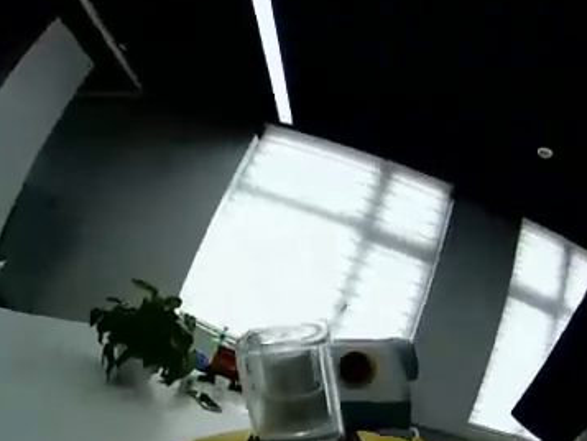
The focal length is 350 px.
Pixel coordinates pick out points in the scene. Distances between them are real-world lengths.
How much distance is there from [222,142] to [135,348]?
94.62 inches

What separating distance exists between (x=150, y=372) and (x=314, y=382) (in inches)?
44.02

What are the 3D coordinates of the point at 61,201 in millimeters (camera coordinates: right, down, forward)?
(-2312, -283, 2922)

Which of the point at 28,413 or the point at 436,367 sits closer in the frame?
the point at 28,413

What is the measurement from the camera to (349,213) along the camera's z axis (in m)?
2.785

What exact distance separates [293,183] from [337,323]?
1.199m

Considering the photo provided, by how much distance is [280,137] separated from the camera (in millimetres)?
3082

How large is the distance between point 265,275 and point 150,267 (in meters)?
0.966

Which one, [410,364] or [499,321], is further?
[499,321]

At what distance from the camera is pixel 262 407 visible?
0.321 ft

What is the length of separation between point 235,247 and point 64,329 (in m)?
1.663

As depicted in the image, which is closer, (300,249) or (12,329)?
(12,329)

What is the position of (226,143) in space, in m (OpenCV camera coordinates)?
(-0.605, -0.700, 3.054)

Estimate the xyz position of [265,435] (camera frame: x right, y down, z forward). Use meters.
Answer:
(-0.010, 0.068, 0.095)

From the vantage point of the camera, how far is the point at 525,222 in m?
2.628

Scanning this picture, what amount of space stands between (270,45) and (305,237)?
1475mm

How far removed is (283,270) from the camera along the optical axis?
2656 millimetres

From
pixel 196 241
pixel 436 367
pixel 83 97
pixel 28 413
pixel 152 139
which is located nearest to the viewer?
pixel 28 413

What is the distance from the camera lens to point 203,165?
117.42 inches

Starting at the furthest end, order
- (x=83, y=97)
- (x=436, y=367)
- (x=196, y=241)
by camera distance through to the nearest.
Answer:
1. (x=83, y=97)
2. (x=196, y=241)
3. (x=436, y=367)

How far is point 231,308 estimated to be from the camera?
257.9 cm

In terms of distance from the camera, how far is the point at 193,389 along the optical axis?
124.6 centimetres

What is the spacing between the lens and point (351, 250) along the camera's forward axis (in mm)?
2676
